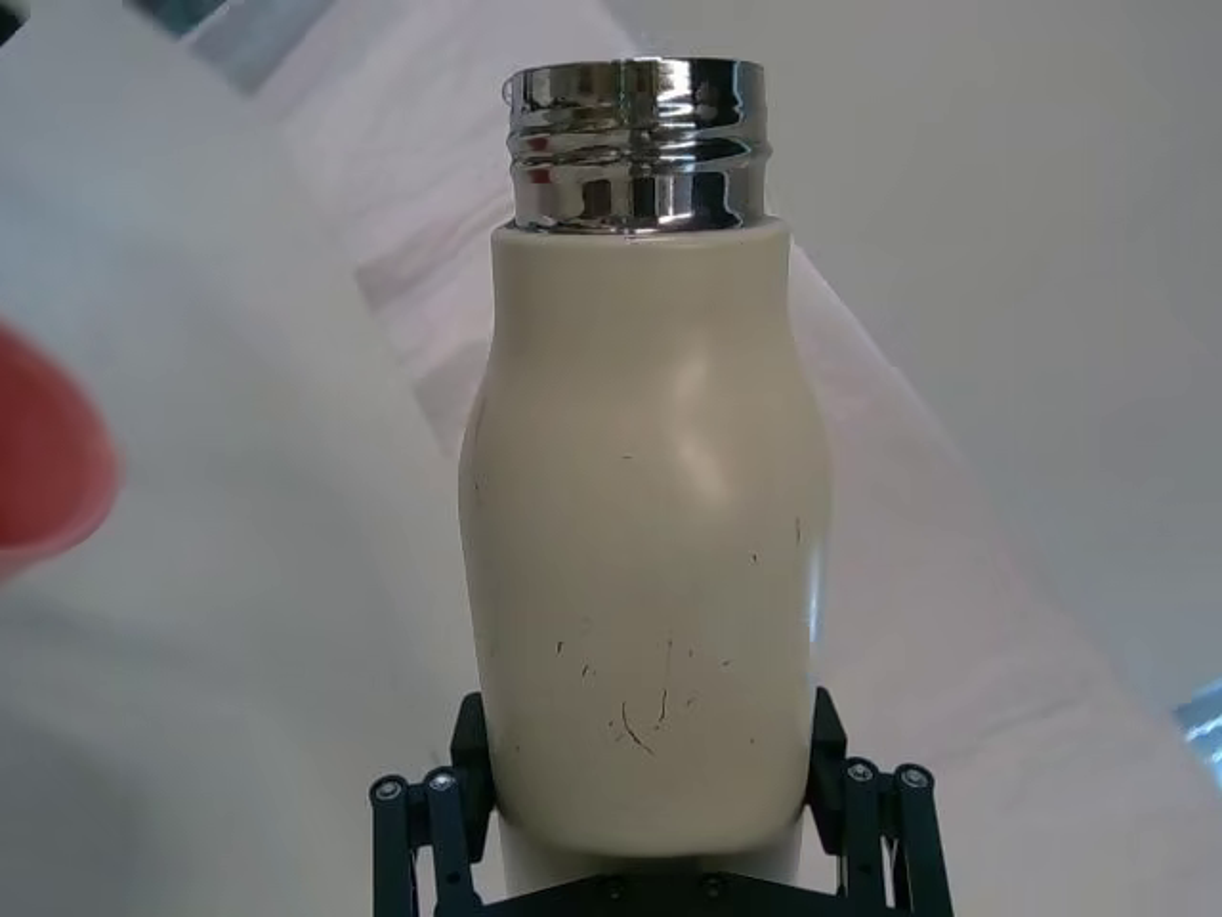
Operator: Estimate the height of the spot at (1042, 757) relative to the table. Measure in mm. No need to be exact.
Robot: 233
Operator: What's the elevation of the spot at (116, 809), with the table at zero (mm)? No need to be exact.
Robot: 0
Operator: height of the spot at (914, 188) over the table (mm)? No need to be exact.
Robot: 418
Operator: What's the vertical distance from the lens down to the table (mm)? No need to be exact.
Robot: 206
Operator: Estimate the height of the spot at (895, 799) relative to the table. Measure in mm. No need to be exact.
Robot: 189
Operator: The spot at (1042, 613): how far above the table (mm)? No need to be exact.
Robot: 284
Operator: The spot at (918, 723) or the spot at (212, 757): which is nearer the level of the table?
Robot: spot at (212, 757)
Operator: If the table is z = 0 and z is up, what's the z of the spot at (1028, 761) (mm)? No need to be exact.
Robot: 225
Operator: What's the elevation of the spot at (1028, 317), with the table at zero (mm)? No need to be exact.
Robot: 429
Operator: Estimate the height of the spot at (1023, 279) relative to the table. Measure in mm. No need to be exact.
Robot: 444
